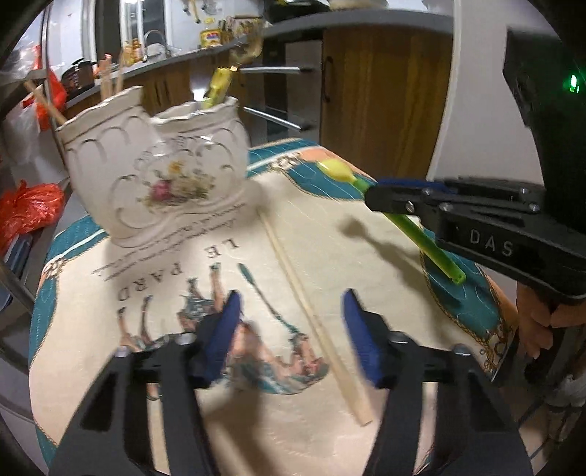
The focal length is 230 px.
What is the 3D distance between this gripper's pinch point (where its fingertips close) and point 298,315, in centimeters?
1.4

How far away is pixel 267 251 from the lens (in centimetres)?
17.3

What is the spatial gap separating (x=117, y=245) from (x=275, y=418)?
0.205 m

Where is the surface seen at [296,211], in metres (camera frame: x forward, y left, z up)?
(0.208, -0.005, 0.027)

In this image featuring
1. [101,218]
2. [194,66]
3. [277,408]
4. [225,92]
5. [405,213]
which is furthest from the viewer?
[194,66]

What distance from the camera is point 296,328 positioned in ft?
0.420

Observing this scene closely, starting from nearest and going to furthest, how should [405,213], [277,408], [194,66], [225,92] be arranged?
[277,408], [405,213], [225,92], [194,66]

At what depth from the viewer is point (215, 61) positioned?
1.097m

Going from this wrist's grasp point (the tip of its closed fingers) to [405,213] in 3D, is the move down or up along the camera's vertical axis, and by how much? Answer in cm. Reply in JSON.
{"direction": "up", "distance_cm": 5.0}

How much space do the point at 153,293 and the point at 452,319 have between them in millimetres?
219

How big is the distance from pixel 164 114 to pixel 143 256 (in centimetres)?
13.7

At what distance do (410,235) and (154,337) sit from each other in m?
0.183

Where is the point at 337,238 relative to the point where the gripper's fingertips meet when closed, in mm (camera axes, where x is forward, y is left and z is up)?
(50, -39, 36)

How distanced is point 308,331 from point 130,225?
165mm

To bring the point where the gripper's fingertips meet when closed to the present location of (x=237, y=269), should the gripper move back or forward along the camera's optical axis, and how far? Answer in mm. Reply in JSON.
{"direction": "forward", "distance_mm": 30}

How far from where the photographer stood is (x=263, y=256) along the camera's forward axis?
0.170 metres

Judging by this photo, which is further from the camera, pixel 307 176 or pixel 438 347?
pixel 307 176

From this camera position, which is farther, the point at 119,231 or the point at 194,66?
the point at 194,66

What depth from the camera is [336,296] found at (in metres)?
0.143

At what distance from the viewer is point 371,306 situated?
0.447ft

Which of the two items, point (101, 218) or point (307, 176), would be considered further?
point (307, 176)

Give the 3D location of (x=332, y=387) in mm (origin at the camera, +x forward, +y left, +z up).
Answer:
(101, -23, -79)

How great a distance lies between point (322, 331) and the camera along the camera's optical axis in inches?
4.97

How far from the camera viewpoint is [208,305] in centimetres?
13.9

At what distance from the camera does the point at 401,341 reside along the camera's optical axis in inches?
2.81

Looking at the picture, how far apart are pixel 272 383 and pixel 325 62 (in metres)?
0.717

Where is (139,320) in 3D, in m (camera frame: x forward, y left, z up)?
(0.126, 0.107, -0.057)
